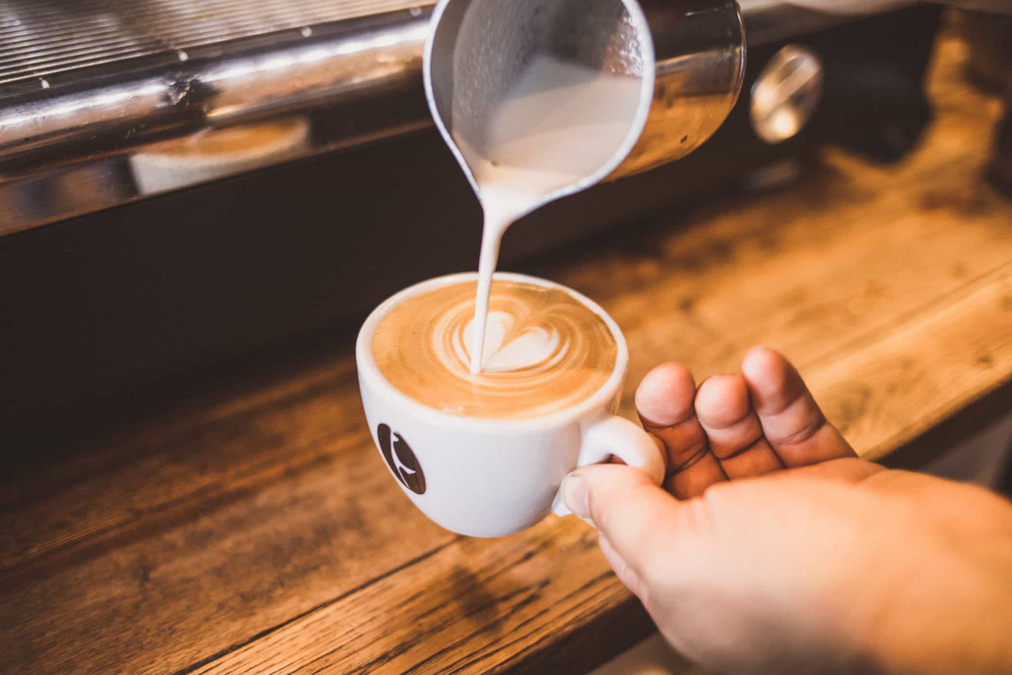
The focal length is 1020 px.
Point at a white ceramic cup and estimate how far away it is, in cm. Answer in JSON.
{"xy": [493, 448], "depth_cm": 34.6}
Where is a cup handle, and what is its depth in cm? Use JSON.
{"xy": [619, 447], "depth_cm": 35.5}
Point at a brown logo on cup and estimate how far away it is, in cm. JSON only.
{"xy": [402, 461], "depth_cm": 37.8}
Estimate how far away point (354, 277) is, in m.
0.476
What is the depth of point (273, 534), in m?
0.422
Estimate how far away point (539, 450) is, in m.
0.350
